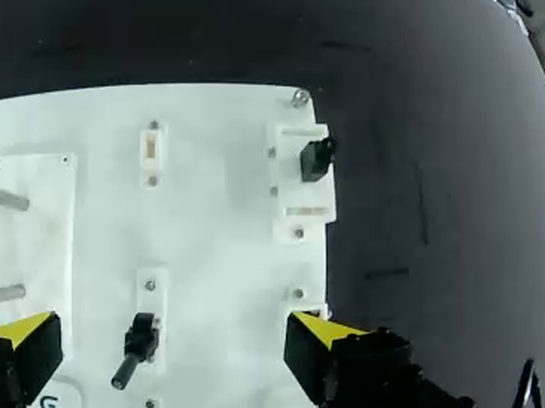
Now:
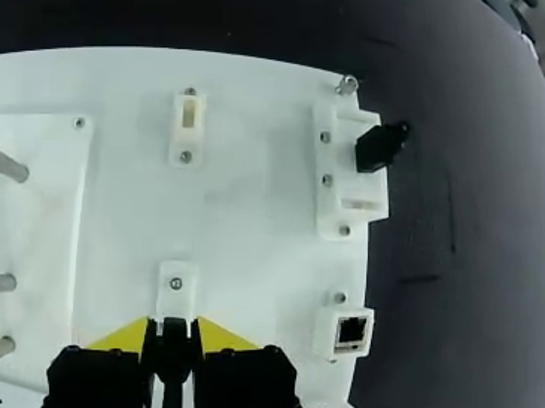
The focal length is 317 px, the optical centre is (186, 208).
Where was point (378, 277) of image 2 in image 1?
[339, 273]
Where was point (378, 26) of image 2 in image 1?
[341, 30]
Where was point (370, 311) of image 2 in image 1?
[323, 305]
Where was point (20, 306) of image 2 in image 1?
[29, 309]
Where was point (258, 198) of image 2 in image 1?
[217, 211]
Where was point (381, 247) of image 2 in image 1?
[341, 246]
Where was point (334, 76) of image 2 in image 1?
[289, 91]
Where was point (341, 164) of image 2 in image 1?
[287, 176]
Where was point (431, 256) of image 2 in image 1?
[398, 251]
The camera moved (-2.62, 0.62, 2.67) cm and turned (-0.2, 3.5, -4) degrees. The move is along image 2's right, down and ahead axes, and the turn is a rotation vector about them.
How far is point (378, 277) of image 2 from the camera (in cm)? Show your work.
Match in image 1: (339, 273)
Lens distortion: too large to triangulate
Estimated depth: about 14.5 cm
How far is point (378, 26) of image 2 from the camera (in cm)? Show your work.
Match in image 1: (341, 30)
Lens distortion: too large to triangulate
Estimated depth: about 17.1 cm
